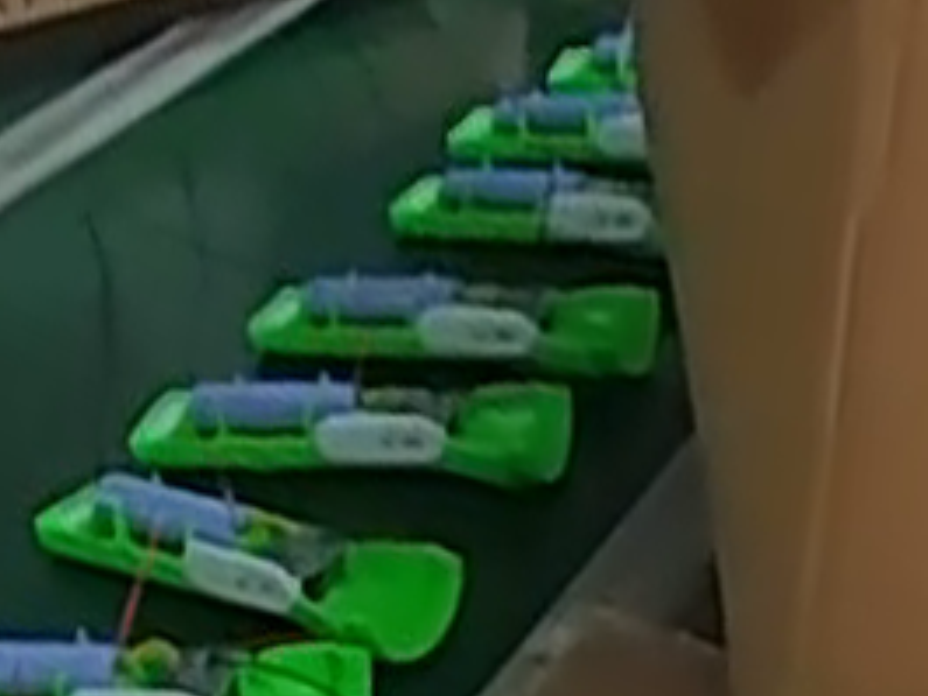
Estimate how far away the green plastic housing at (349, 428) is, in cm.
89.1
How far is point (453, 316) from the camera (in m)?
0.940
